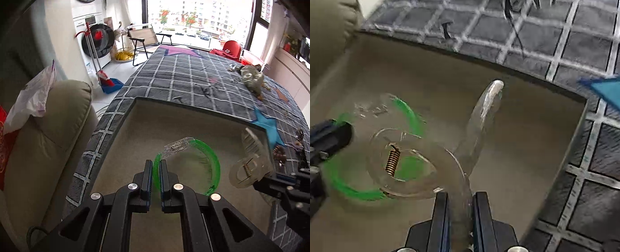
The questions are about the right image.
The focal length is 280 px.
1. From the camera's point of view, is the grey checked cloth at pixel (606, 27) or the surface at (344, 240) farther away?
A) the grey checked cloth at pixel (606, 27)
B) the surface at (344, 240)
A
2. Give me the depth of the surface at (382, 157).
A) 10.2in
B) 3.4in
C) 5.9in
C
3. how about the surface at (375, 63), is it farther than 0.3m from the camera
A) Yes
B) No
B
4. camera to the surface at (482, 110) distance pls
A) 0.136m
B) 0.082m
A
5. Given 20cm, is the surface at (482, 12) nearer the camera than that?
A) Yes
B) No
B
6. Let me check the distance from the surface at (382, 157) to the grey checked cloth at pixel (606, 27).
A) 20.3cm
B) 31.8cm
A
